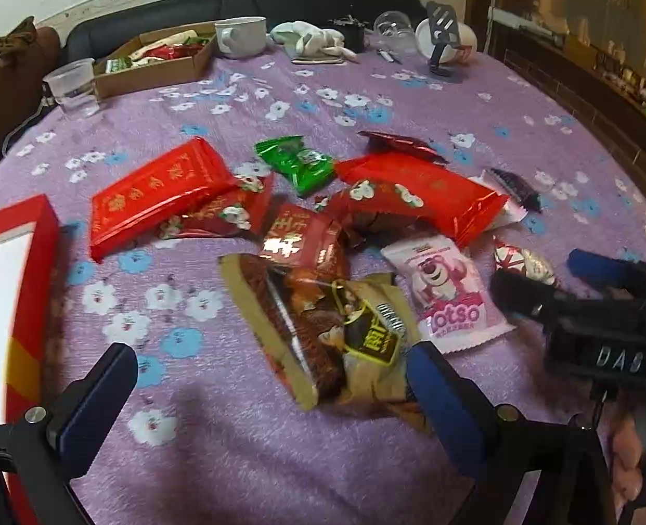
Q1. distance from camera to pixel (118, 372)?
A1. about 8.4 centimeters

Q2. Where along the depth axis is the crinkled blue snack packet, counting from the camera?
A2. not in the image

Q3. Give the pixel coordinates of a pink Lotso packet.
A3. (442, 296)

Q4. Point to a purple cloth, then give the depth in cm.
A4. (287, 457), 11.2 centimeters

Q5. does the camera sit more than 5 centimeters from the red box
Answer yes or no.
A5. yes

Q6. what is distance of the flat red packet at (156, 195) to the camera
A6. about 17.4 centimeters

